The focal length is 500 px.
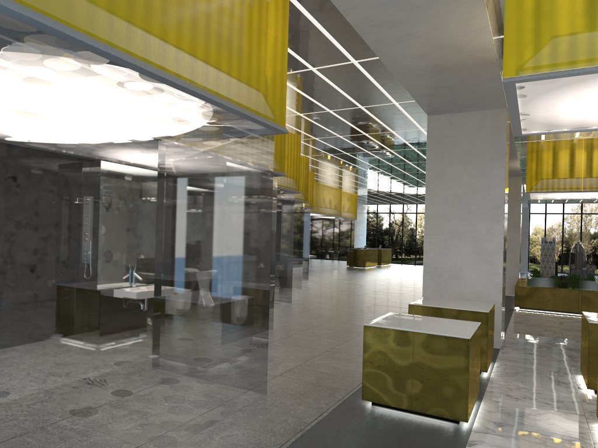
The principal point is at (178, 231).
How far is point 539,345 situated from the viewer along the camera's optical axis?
37.9 feet

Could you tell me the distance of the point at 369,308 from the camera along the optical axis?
54.8 ft

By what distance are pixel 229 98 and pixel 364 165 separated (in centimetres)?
2016

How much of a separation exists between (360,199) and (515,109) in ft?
130

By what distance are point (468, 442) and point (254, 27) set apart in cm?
568

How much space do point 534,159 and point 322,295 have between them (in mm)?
8738

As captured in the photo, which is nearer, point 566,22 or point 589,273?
point 566,22

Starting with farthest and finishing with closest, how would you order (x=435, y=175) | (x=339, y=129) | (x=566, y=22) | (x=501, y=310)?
(x=339, y=129) → (x=435, y=175) → (x=501, y=310) → (x=566, y=22)

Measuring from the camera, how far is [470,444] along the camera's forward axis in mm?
5770

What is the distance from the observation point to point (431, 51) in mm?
7915

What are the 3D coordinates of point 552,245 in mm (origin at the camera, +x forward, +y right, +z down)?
(19015, 14299, 524)

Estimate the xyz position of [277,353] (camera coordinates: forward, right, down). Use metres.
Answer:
(9.89, 1.96, 2.43)

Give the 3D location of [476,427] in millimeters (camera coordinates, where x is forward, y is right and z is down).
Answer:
(6283, 3759, 2477)

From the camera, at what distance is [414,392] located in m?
6.53

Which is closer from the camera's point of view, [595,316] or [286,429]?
[286,429]

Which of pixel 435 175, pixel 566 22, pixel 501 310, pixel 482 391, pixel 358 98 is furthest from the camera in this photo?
pixel 358 98

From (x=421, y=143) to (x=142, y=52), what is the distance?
1637 centimetres

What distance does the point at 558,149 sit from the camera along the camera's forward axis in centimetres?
1681

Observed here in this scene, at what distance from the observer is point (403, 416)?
662 cm

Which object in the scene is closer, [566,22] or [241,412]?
[566,22]

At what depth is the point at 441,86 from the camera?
971 centimetres

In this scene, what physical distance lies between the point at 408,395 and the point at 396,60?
213 inches

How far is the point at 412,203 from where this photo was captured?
47.3 m
